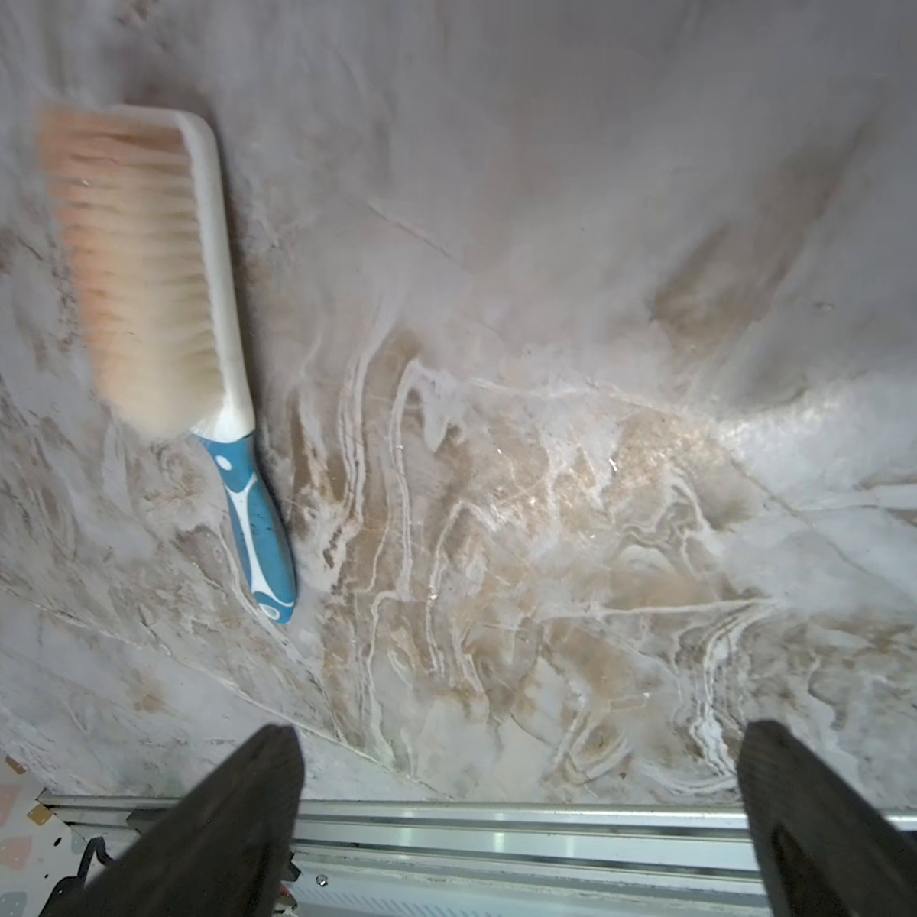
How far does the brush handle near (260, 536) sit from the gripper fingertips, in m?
0.158 m.
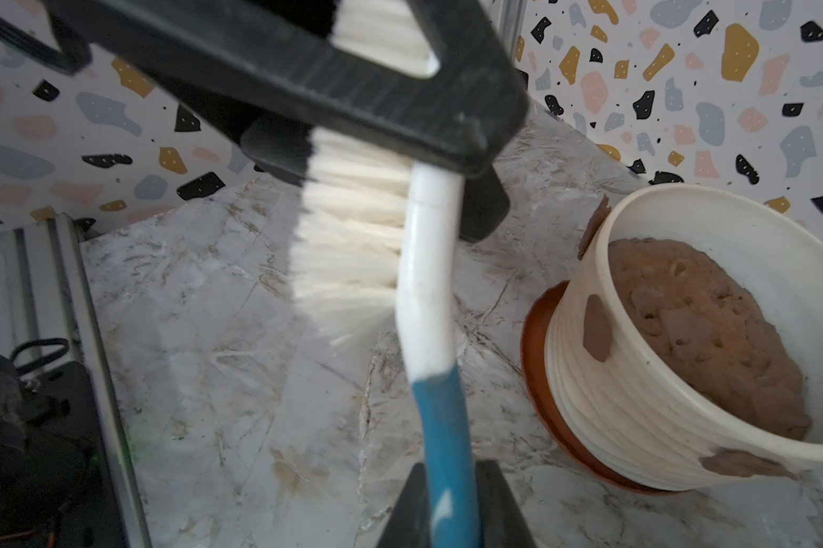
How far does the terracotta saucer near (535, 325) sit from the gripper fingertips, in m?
0.313 m.
